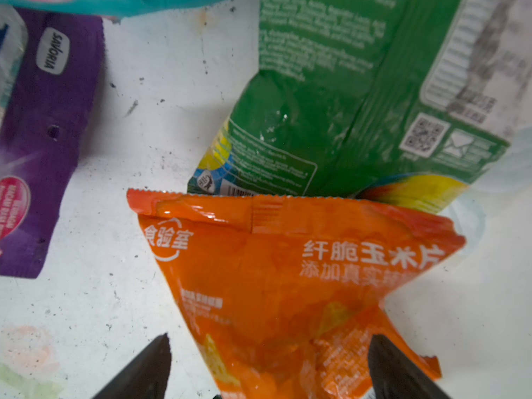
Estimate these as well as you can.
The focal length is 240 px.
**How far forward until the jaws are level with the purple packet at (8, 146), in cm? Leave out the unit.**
3.9

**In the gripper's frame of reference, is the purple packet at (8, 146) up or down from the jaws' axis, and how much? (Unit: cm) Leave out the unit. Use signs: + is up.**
6.7

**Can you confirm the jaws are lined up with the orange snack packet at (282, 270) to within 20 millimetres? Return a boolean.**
False

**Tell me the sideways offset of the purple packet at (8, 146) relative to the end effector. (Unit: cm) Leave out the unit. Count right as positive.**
-10.7

